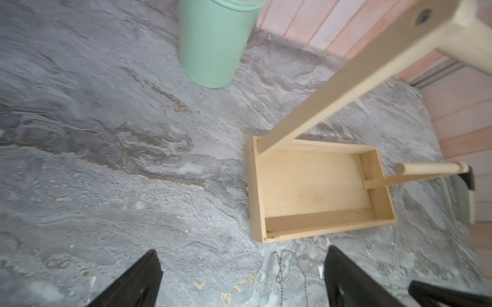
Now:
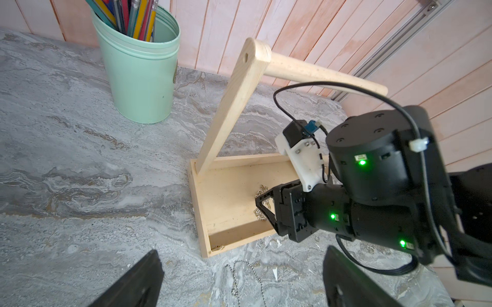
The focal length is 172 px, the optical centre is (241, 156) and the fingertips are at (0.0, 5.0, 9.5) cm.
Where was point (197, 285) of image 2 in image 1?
[246, 264]
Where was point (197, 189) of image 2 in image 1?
[257, 169]
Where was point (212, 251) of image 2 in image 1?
[267, 238]
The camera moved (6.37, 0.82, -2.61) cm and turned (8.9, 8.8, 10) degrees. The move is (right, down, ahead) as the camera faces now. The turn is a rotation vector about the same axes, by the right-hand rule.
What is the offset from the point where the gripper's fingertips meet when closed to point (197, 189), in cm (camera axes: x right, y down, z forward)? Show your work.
Same point in image 1: (257, 169)
Lens distortion: small
Without the rotation = (257, 169) rotated by (-8.9, -8.8, -10) degrees = (235, 195)
Shift in x = 235 - 197 = 38 px
Pixels from centre = 235 - 241 = -6 px
Depth = (focal length * move right - pixels from centre * move ahead) / shift = (172 * 6.37 - (-6) * (-2.61)) / 38 = (1095.64 - 15.66) / 38 = 1079.98 / 38 = 28.4 cm
Right of the camera ~ -7.3 cm
Down from the camera ~ 5.1 cm
Offset = (right, down, depth) - fingertips = (-7.3, 5.1, 28.4) - (0.0, 5.0, 9.5) = (-7.3, 0.1, 18.9) cm
Between the fingers? no
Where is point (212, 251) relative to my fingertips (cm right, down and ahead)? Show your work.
Same point in image 1: (267, 238)
Lens distortion: small
Without the rotation = (267, 238) rotated by (-8.9, -8.8, -10) degrees = (259, 268)
Shift in x = 259 - 212 = 47 px
Pixels from centre = 259 - 241 = 18 px
Depth = (focal length * move right - pixels from centre * move ahead) / shift = (172 * 6.37 - 18 * (-2.61)) / 47 = (1095.64 - (-46.98)) / 47 = 1142.62 / 47 = 24.3 cm
Right of the camera ~ -4.2 cm
Down from the camera ~ 12.5 cm
Offset = (right, down, depth) - fingertips = (-4.2, 12.5, 24.3) - (0.0, 5.0, 9.5) = (-4.2, 7.5, 14.8) cm
Between the fingers? no
